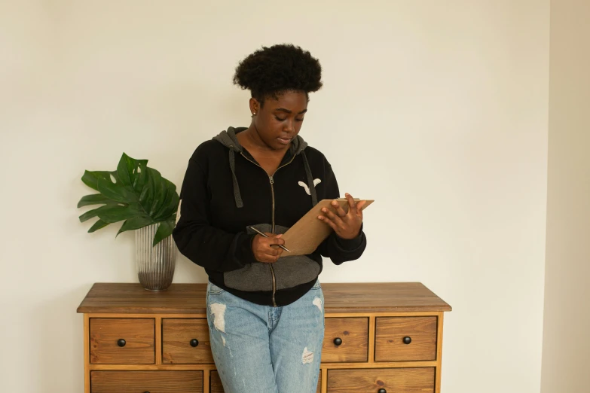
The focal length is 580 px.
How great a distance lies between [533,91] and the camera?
2777mm

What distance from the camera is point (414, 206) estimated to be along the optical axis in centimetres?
276

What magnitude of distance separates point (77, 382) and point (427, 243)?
176cm

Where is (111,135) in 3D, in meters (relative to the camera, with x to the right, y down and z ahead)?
(-0.83, -0.27, 2.59)

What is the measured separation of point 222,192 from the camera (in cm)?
193

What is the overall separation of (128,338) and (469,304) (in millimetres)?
1601

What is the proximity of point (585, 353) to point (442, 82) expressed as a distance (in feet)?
4.49

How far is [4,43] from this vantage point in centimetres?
250

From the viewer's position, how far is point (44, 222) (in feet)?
8.50

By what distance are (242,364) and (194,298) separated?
612 millimetres

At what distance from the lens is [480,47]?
274 centimetres

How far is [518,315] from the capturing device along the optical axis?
283cm

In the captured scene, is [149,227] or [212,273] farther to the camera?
[149,227]

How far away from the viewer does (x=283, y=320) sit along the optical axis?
1.91m

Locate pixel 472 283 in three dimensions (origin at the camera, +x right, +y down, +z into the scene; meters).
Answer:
(0.86, 0.42, 2.81)

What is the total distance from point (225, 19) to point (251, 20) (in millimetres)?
115

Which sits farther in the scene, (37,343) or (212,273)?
(37,343)

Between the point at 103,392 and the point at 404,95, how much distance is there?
1.83m

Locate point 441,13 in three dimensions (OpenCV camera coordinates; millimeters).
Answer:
(687, -858, 2709)

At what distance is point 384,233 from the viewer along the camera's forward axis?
275cm

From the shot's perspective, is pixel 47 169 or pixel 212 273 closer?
pixel 212 273
